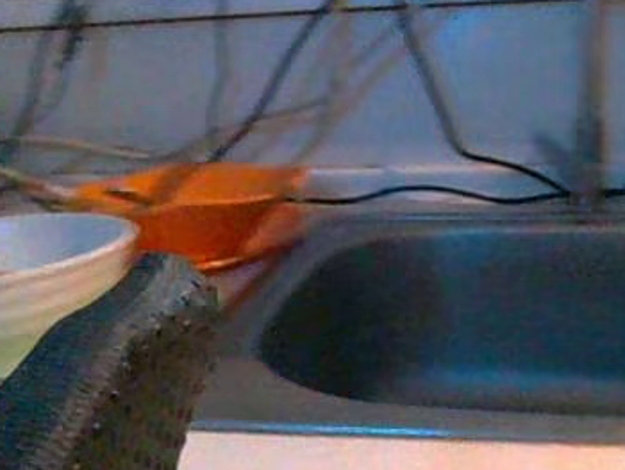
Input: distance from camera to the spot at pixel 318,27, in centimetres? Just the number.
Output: 70.5
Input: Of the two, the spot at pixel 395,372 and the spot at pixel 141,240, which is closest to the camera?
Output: spot at pixel 141,240
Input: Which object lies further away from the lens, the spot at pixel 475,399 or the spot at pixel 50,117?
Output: spot at pixel 50,117
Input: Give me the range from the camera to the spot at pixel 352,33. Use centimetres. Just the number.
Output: 70.0
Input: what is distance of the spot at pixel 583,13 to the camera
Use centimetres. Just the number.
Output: 63.4
